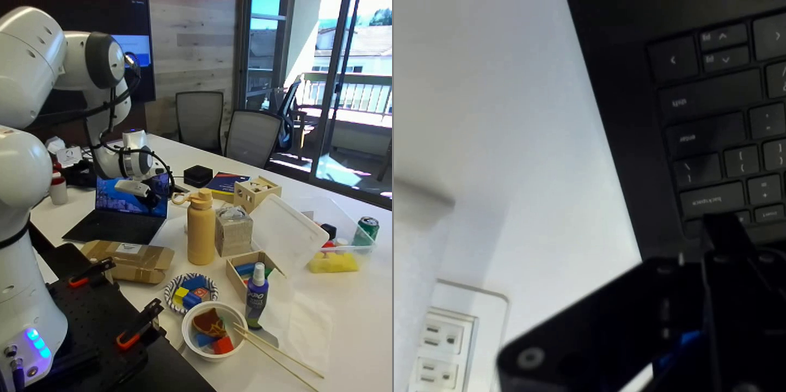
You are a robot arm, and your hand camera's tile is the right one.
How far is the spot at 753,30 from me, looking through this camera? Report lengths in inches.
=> 6.3 in
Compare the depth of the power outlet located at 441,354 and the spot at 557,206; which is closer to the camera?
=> the spot at 557,206
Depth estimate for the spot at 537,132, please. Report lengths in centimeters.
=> 20.0 cm
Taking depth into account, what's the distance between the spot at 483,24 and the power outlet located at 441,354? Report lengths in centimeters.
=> 21.0 cm
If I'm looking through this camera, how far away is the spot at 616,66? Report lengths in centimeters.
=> 17.4 cm
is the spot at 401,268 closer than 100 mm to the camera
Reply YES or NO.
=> NO
